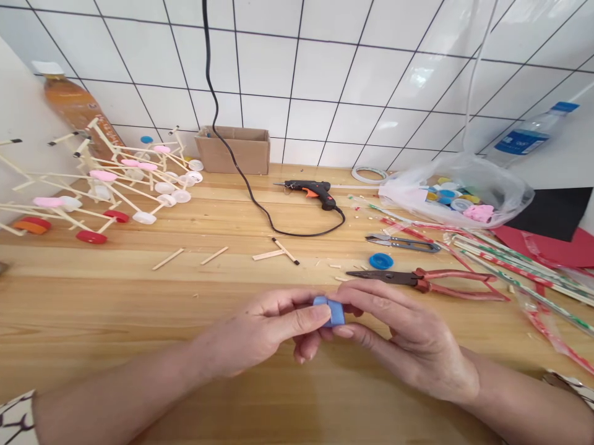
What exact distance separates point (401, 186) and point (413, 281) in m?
0.280

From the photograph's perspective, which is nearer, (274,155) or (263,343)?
(263,343)

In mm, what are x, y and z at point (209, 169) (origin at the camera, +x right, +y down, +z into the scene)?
(-201, -161, 425)

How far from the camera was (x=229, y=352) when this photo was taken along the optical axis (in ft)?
0.429

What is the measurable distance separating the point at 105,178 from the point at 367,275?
416 mm

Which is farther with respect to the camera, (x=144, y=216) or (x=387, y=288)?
(x=144, y=216)

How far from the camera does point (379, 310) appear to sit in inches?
5.98

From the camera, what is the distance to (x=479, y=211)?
40.6 cm

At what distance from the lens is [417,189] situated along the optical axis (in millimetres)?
438

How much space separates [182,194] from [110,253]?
0.534ft

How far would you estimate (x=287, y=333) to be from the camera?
0.147 meters

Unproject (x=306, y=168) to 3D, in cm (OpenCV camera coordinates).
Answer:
(2.2, -19.1, 51.7)

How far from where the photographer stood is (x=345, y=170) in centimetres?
53.5

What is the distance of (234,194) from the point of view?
0.392m

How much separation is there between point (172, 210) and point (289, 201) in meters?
0.223

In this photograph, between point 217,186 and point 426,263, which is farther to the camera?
point 217,186

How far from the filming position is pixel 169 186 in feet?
1.158

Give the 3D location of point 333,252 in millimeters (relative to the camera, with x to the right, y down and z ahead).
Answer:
(56, 63, 315)

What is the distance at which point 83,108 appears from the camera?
294 mm

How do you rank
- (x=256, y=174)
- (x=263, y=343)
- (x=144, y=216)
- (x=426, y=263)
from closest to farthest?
(x=263, y=343)
(x=144, y=216)
(x=426, y=263)
(x=256, y=174)

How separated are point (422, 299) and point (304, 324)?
20.5 cm

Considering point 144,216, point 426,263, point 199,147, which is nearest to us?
point 144,216

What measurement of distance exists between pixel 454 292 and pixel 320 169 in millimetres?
426
